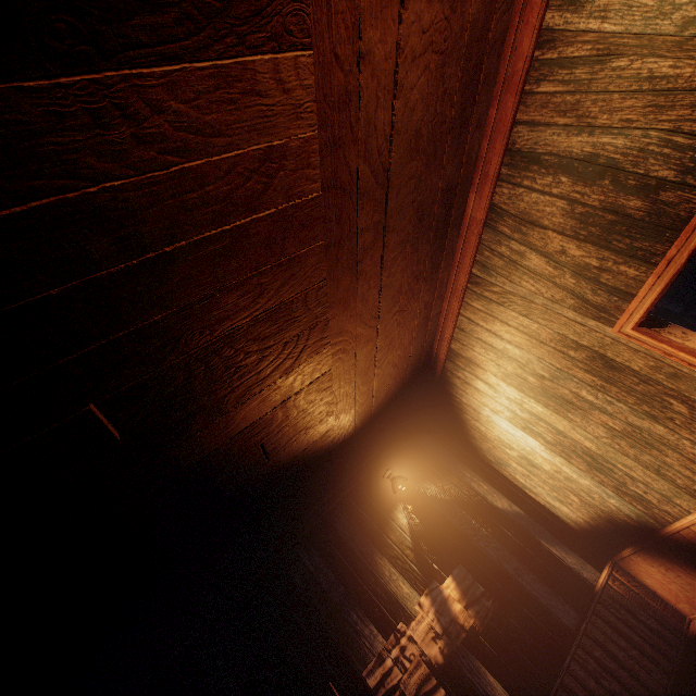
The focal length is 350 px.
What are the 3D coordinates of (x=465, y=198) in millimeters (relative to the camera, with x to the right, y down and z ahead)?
(1135, -1438, 3348)

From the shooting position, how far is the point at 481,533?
469 centimetres

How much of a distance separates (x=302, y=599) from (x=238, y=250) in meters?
4.23

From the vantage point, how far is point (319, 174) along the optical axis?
6.65 feet

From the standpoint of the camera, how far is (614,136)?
8.03 ft

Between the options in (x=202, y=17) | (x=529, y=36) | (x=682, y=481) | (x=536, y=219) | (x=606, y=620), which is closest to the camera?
(x=202, y=17)

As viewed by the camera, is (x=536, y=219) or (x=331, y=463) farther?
(x=331, y=463)

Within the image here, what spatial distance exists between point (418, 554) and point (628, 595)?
2.48 meters

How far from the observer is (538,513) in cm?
486

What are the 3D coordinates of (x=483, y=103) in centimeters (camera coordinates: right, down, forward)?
(108, -194, 276)

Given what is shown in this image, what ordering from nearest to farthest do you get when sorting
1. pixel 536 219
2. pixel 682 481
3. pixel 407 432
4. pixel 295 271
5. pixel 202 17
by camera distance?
pixel 202 17, pixel 295 271, pixel 536 219, pixel 682 481, pixel 407 432

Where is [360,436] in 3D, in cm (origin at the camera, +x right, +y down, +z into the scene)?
(17, 120, 470)

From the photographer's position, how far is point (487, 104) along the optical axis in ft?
9.22

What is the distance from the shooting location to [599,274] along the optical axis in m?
2.95

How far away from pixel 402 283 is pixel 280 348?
143cm

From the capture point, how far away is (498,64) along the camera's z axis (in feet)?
8.67

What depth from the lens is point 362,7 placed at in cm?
170

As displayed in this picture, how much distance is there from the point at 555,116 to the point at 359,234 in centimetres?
175

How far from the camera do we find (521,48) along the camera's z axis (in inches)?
99.9

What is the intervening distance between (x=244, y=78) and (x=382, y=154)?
3.43ft

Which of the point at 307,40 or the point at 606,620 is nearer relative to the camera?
the point at 307,40

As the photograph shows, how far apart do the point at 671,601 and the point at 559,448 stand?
2151mm

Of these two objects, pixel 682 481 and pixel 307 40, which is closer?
pixel 307 40
